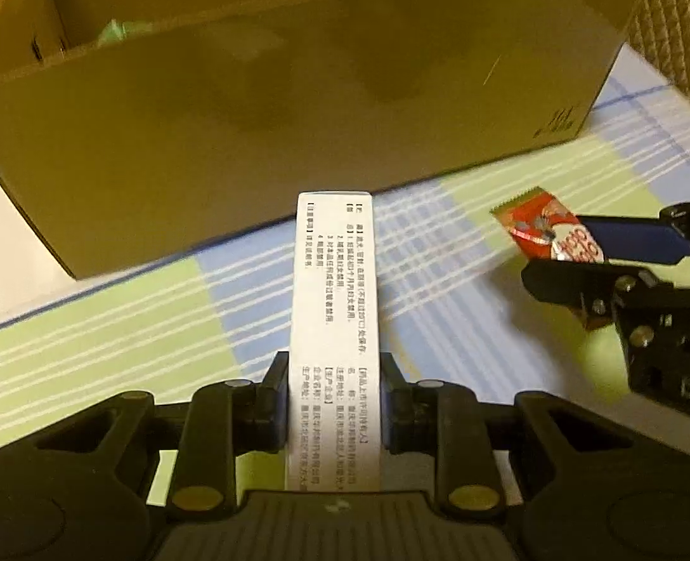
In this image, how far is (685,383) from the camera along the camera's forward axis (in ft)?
0.314

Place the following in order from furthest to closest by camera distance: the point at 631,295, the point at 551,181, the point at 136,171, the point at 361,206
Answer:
the point at 551,181
the point at 136,171
the point at 361,206
the point at 631,295

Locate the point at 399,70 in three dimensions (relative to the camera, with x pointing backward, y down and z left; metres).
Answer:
(-0.186, -0.088, -0.023)

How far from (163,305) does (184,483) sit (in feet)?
0.571

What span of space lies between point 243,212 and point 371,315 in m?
0.116

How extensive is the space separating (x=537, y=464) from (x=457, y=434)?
16 millimetres

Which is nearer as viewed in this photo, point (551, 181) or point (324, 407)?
point (324, 407)

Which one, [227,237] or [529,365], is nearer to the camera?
[529,365]

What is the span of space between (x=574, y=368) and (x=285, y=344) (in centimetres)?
14.4

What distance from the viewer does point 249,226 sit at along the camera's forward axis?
0.796 feet

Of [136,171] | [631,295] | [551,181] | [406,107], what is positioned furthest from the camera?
[551,181]

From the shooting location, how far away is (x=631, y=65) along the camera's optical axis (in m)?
0.364

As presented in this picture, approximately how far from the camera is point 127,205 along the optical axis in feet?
0.629

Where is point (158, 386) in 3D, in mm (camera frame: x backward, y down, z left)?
(-204, 50, 86)

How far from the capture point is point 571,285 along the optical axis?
0.149 metres

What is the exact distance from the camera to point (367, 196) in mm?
158

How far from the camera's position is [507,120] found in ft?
0.816

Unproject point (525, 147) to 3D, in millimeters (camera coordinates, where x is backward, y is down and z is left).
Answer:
(-283, -85, -117)

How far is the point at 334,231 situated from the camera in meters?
0.151

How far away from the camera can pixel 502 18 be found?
0.580 ft

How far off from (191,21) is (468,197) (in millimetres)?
188

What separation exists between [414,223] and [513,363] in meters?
0.093

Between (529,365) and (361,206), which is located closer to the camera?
(361,206)
